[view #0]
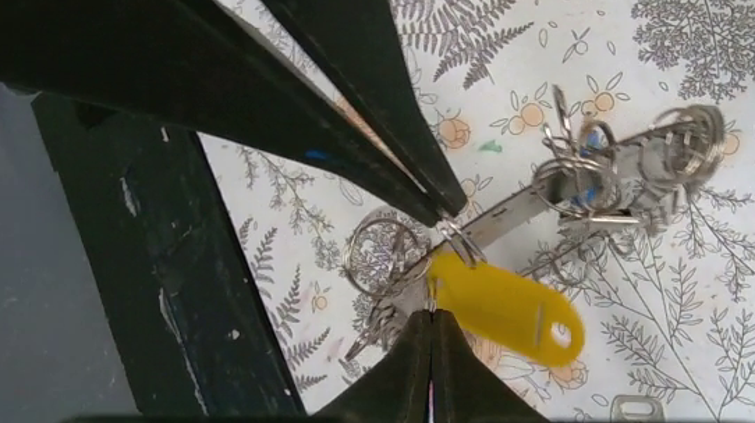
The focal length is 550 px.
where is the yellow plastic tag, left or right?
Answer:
right
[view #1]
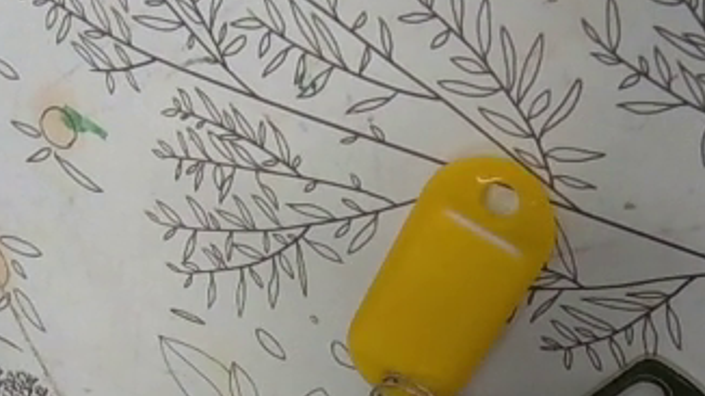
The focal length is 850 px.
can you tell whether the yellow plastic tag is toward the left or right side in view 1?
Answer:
right
